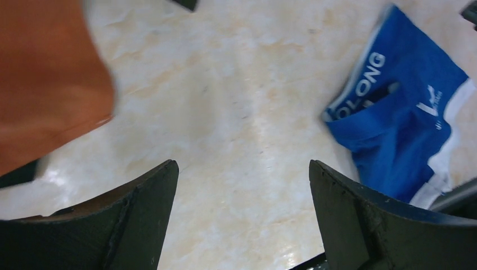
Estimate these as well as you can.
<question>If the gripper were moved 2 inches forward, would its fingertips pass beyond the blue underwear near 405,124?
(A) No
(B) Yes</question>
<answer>(A) No</answer>
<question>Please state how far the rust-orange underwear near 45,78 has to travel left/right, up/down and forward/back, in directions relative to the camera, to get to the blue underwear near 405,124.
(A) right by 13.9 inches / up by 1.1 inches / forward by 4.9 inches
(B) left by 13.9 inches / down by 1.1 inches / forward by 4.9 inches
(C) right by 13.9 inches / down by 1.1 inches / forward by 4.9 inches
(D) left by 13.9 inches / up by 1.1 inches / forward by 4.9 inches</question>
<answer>(C) right by 13.9 inches / down by 1.1 inches / forward by 4.9 inches</answer>
